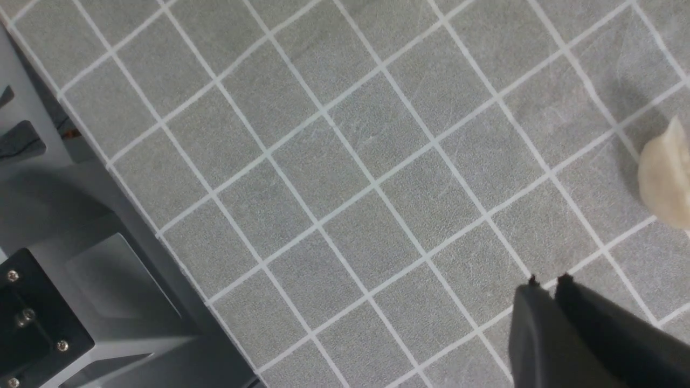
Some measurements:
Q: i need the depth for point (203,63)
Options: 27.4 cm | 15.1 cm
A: 27.4 cm
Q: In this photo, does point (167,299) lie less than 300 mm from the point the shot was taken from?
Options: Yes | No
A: No
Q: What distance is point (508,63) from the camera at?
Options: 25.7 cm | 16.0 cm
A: 25.7 cm
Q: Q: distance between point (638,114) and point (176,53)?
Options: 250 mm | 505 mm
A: 250 mm
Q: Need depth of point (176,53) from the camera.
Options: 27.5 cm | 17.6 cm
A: 27.5 cm
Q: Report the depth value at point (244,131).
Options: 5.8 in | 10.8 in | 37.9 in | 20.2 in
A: 10.8 in
